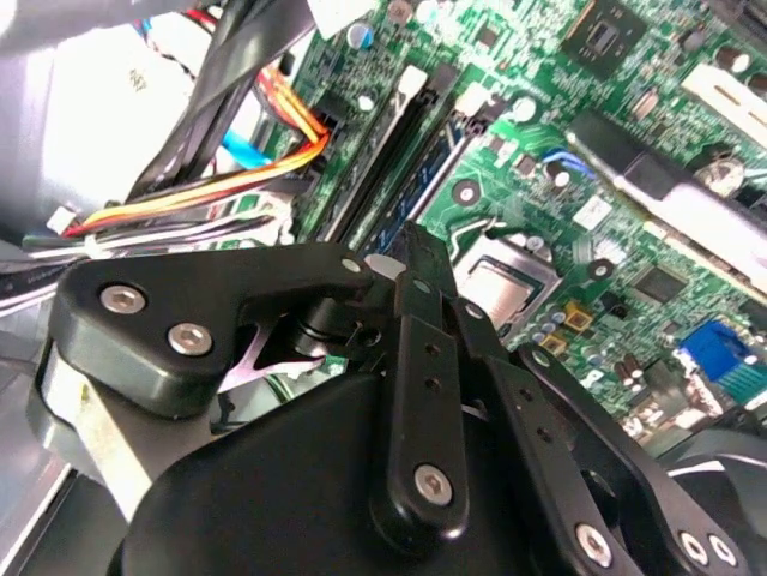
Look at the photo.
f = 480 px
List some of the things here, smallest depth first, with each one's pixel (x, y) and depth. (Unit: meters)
black flat cable: [272, 27]; 0.104 m
black flat cable: [169, 157]; 0.133 m
multicolored wire bundle: [277, 91]; 0.135 m
black flat cable: [198, 157]; 0.143 m
green motherboard: [628, 288]; 0.223 m

